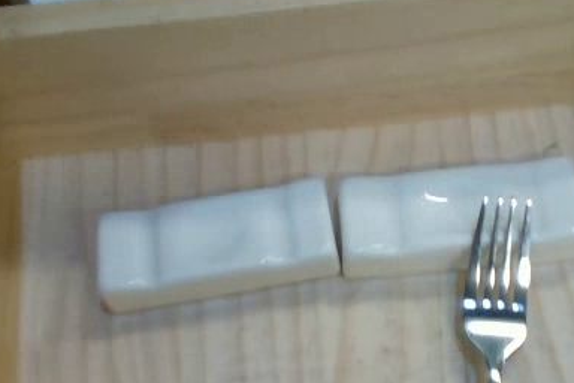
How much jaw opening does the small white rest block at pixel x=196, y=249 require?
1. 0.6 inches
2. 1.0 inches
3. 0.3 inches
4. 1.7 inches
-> 4. 1.7 inches
